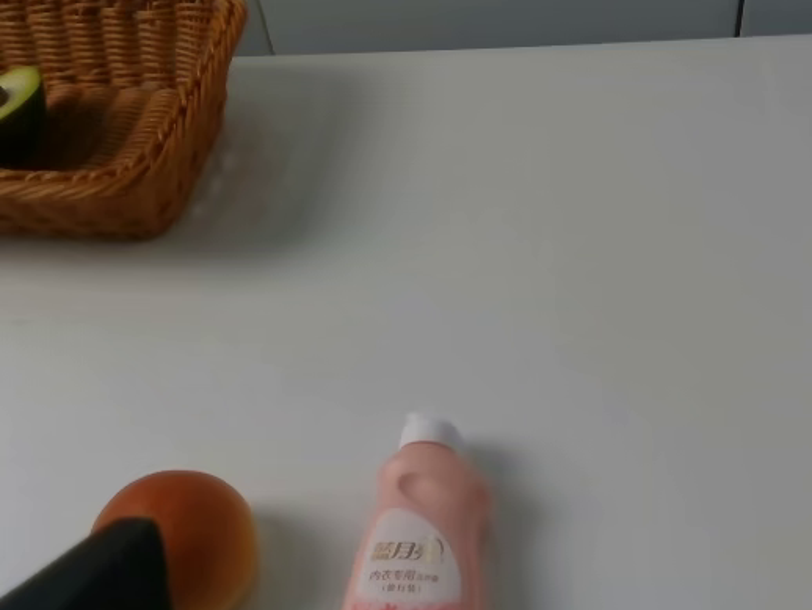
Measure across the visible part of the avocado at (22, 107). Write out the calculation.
Physical span ≈ 5.6 cm
Edge pixels: (22, 68), (22, 157)
Span in the image = 157 − 68 = 89 px
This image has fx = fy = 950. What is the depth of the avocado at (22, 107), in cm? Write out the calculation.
Distance from the camera = focal length × physical span / span in the image = 950 × 5.6 / 89 = 59.8 cm
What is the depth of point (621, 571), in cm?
39.7
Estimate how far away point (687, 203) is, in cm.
54.5
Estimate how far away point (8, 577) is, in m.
0.41
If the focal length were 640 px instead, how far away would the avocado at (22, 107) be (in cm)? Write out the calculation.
Distance from the camera = focal length × physical span / span in the image = 640 × 5.6 / 89 = 40.3 cm
